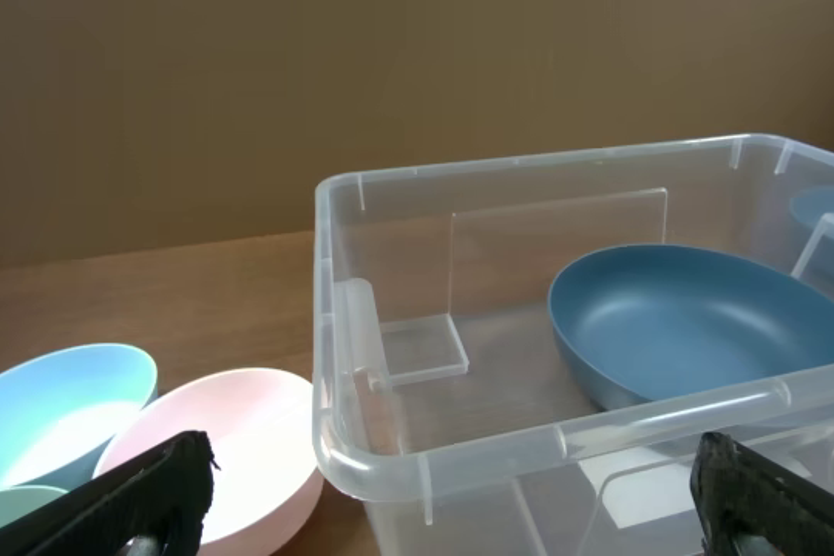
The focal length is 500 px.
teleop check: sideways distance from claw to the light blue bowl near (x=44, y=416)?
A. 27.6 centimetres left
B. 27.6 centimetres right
A. 27.6 centimetres left
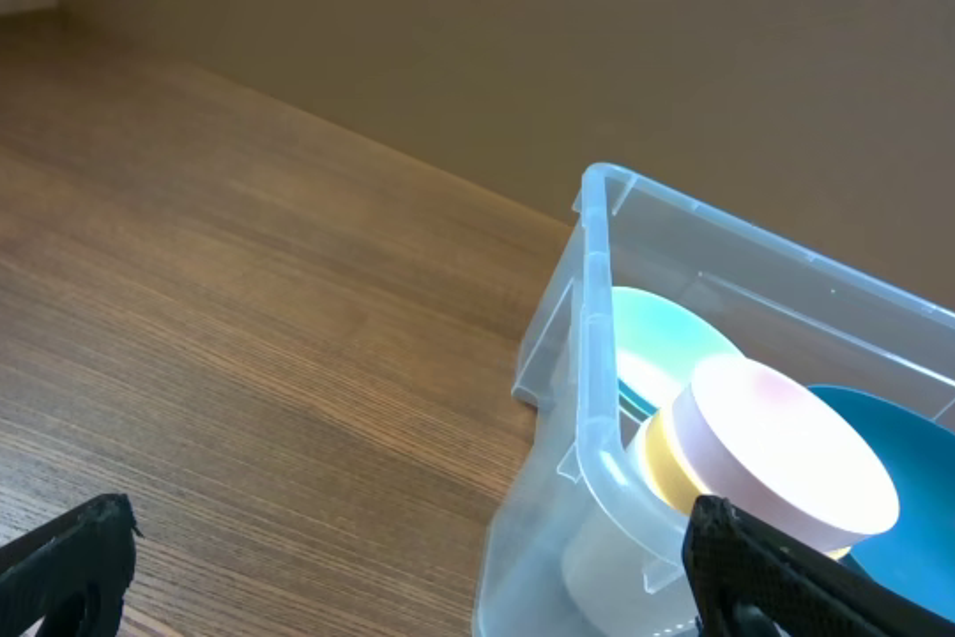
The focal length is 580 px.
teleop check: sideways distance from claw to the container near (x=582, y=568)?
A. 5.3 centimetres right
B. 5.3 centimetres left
A. 5.3 centimetres right
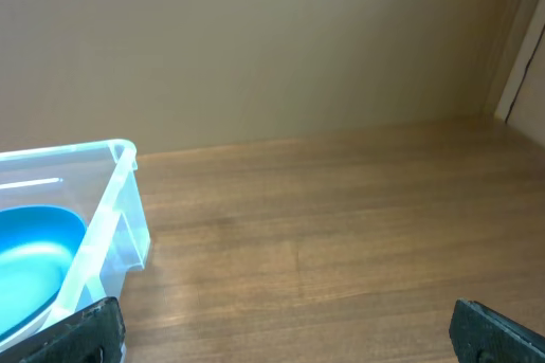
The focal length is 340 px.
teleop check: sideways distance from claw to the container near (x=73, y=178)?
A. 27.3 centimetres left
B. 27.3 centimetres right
A. 27.3 centimetres left
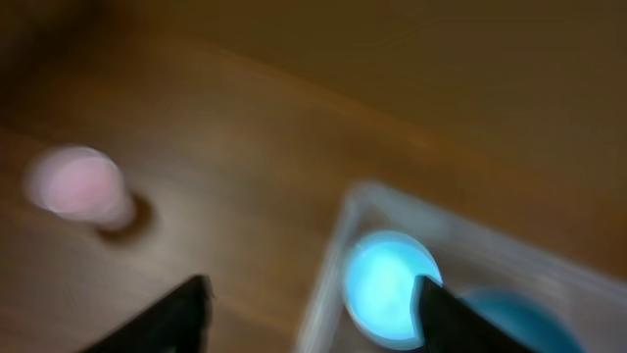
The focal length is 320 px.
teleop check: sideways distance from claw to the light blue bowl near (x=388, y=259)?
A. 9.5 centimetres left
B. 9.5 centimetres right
B. 9.5 centimetres right
